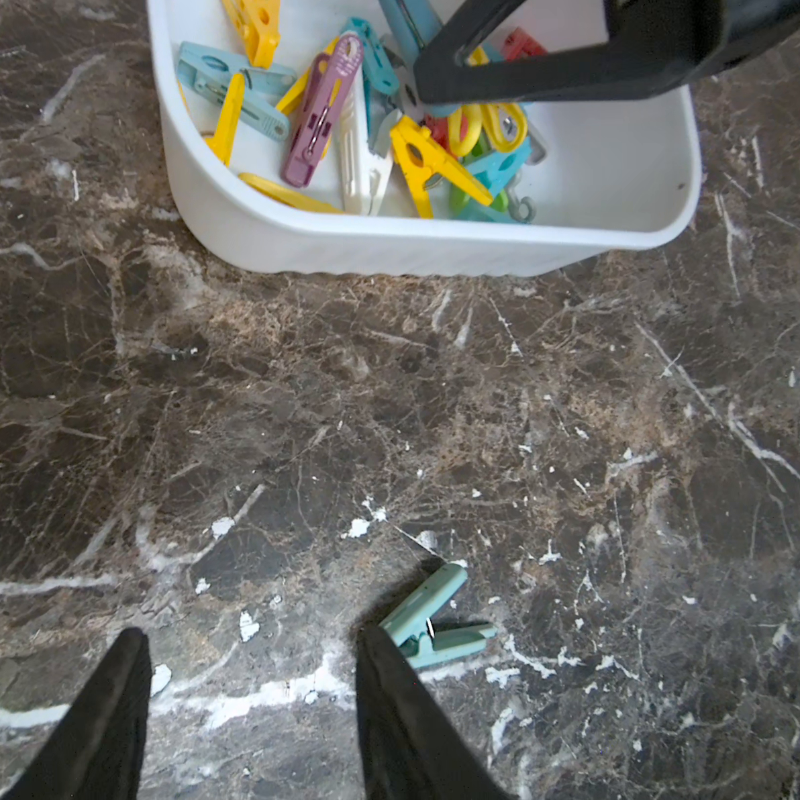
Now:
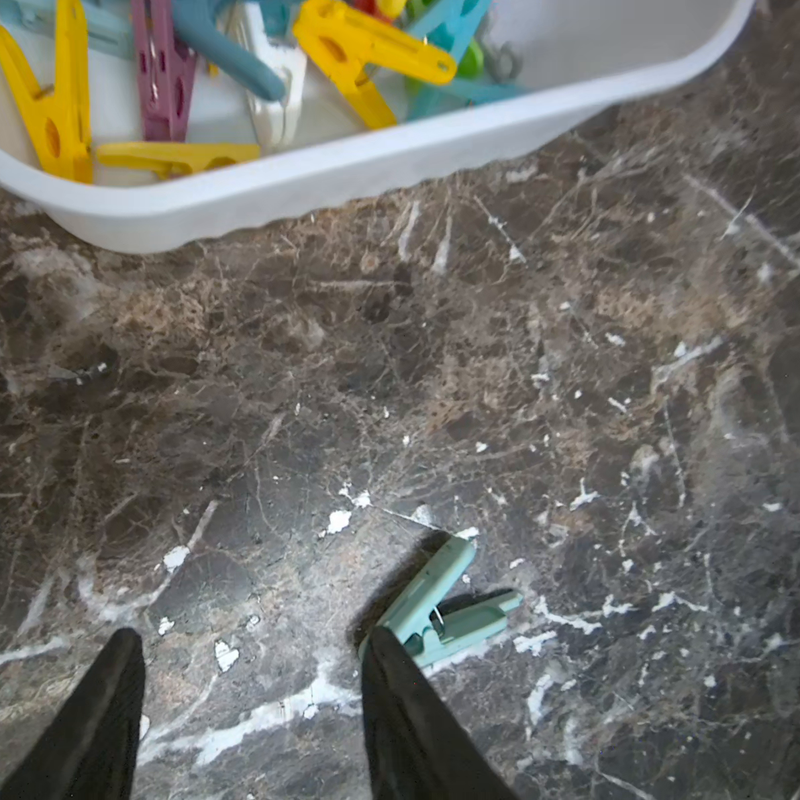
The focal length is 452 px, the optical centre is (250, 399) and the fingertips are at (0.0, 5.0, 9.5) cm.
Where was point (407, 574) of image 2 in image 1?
[407, 588]
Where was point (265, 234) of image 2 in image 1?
[336, 283]
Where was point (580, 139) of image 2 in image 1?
[567, 279]
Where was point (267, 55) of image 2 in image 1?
[365, 158]
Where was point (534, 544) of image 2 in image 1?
[509, 587]
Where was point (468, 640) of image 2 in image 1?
[454, 653]
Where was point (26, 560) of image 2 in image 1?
[97, 497]
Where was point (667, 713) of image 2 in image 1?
[602, 767]
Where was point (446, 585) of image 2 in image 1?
[439, 602]
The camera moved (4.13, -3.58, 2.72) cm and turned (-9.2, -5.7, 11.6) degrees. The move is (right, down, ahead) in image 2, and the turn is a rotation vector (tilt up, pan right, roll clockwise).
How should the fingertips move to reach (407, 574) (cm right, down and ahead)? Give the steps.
Match in image 1: (407, 588)
Lens distortion: small
Without the rotation = (407, 588) rotated by (9.2, 5.7, -11.6) degrees = (478, 475)
Parallax in y = 475 − 574 = -99 px
Pixels from centre = 475 − 399 = 76 px
Depth = (focal length × move down − pixels from centre × move ahead) / parallax = (452 × (-3.58) − 76 × 2.72) / (-99) = (-1618.16 − 206.72) / (-99) = -1824.88 / (-99) = 18.4 cm
Right of the camera ≈ 6.4 cm
Down from the camera ≈ 6.7 cm
From the fingertips = (right, down, depth) − fingertips = (6.4, 6.7, 18.4) − (0.0, 5.0, 9.5) = (6.4, 1.7, 8.9) cm
Between the fingers? no
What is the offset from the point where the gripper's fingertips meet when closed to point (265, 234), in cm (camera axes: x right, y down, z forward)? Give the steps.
Match in image 1: (336, 283)
Lens distortion: small
Without the rotation = (336, 283) rotated by (9.2, 5.7, -11.6) degrees = (355, 177)
Parallax in x = 355 − 265 = 90 px
Pixels from centre = 355 − 250 = 105 px
Depth = (focal length × move right − pixels from centre × move ahead) / parallax = (452 × 4.13 − 105 × 2.72) / 90 = (1866.76 − 285.6) / 90 = 1581.16 / 90 = 17.6 cm
Right of the camera ≈ 0.6 cm
Down from the camera ≈ -6.0 cm
From the fingertips = (right, down, depth) − fingertips = (0.6, -6.0, 17.6) − (0.0, 5.0, 9.5) = (0.6, -11.0, 8.1) cm
Between the fingers? no
